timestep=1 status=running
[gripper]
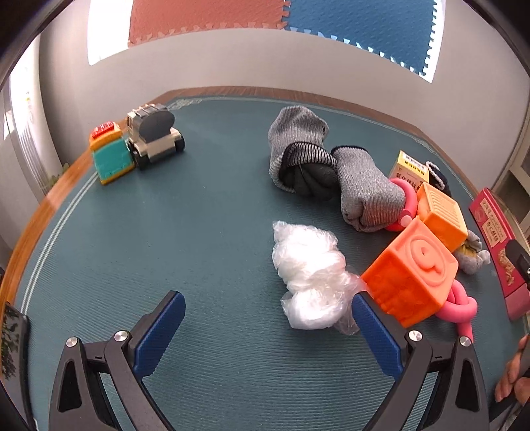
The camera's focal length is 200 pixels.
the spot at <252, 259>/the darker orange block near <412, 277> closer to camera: The darker orange block near <412, 277>.
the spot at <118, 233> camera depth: 0.152 m.
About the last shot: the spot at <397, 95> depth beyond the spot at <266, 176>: 0.305 m.
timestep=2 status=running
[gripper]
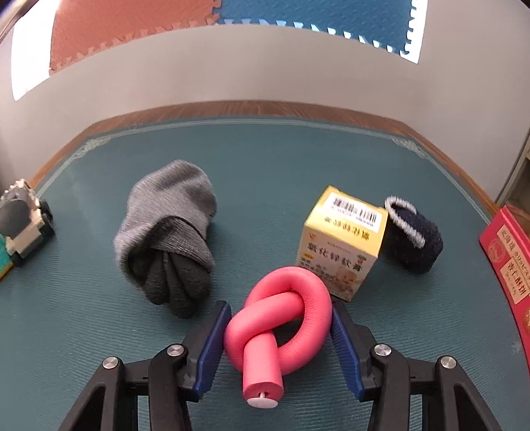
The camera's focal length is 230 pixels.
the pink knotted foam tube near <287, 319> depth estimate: 0.103 m.
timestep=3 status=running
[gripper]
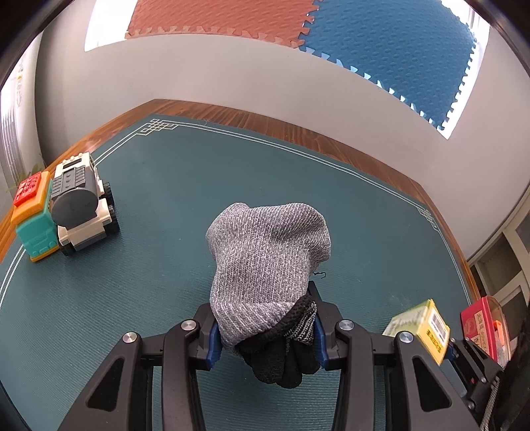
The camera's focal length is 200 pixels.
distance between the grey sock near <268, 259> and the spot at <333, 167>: 0.355 m.
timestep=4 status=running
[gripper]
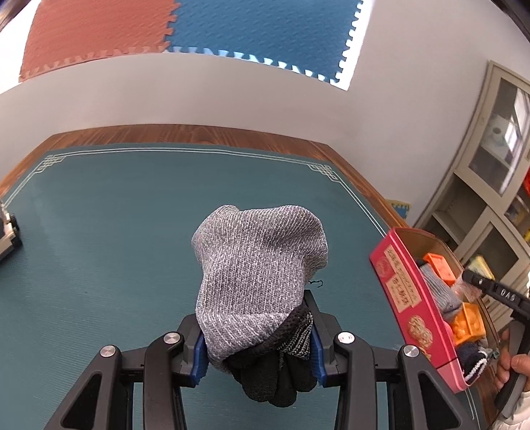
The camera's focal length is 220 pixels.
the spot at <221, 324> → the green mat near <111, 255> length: 0.200 m.
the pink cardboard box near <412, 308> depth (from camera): 0.208 m.
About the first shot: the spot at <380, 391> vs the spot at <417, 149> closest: The spot at <380, 391>.
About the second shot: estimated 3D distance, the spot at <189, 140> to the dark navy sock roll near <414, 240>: 0.331 m.
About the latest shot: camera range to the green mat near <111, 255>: 0.204 m.
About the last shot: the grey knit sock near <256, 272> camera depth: 0.094 m.
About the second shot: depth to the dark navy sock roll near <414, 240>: 0.129 m.
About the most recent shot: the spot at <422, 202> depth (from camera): 1.165 m.
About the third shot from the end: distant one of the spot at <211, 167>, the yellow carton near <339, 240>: The spot at <211, 167>.
